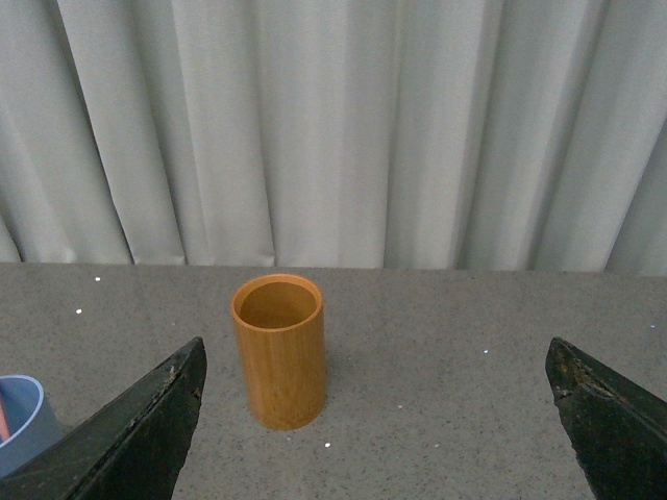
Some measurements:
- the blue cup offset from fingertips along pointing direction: 119mm.
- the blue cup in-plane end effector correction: Left by 227mm / down by 193mm.
